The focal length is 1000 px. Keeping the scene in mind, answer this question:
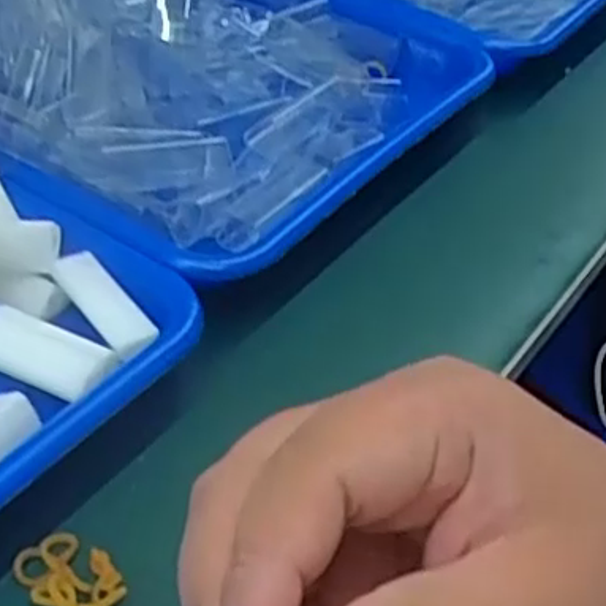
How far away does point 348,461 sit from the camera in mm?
202

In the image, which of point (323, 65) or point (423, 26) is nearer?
point (323, 65)

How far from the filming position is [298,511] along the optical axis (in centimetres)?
19.6

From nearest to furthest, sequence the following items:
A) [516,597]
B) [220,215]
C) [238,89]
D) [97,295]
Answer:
[516,597], [97,295], [220,215], [238,89]

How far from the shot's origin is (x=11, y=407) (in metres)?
0.32

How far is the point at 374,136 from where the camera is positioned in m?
0.46

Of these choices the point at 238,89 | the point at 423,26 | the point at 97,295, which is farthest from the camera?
the point at 423,26

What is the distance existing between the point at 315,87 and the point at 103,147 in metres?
0.12

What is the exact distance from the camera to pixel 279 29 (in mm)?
513

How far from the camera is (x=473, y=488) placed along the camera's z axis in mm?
220

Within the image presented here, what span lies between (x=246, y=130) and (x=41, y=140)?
91 millimetres

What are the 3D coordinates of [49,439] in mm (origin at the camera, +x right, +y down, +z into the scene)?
(-77, 41, 298)

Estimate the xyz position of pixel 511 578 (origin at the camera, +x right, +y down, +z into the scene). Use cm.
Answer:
(4.4, 5.9, 21.3)

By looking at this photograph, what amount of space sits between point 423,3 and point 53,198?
276 millimetres

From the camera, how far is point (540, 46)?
0.55m

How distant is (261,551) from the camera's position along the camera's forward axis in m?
0.19

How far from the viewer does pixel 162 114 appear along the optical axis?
0.44m

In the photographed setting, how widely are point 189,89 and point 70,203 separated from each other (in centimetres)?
10.0

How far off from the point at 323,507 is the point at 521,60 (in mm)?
401

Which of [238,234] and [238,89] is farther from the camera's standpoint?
[238,89]

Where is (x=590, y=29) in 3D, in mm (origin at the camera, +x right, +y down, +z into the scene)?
(165, -157, 595)

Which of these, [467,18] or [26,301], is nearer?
[26,301]

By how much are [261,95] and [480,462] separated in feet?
0.94
